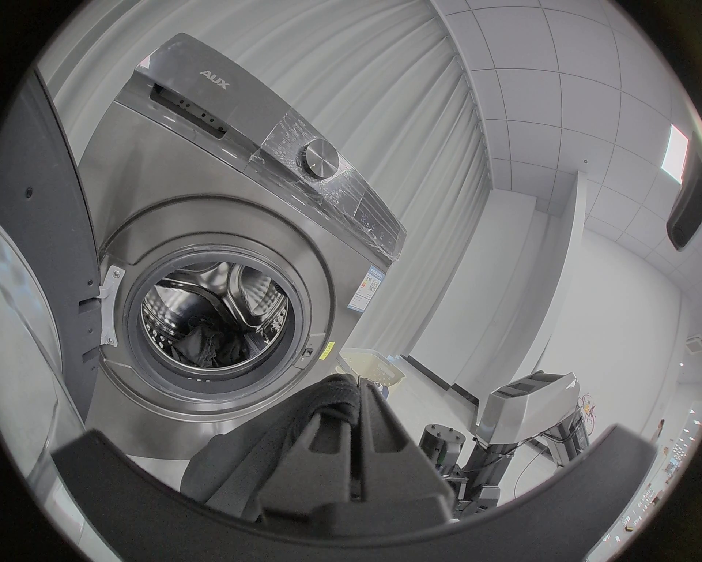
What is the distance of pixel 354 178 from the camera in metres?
0.310

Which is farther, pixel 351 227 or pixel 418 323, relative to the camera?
pixel 418 323

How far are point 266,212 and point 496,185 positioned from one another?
331.0 centimetres

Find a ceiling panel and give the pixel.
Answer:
(675,153)

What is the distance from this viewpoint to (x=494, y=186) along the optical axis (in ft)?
7.411

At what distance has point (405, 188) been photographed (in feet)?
3.800

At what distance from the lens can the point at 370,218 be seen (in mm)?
359

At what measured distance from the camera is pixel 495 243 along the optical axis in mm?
2174

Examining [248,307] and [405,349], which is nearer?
[248,307]

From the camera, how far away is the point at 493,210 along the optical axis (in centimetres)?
225.8

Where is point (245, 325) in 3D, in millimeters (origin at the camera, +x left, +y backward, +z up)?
(363, -594, -156)

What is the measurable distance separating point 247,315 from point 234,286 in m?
0.126

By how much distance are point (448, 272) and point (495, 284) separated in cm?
65.8

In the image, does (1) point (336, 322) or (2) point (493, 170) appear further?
(2) point (493, 170)

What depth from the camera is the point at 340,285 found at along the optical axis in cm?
38.9

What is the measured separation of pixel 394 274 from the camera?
1.458 meters

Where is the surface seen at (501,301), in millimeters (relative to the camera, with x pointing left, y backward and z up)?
(-1909, -2006, -267)

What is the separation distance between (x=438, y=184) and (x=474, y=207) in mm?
1128
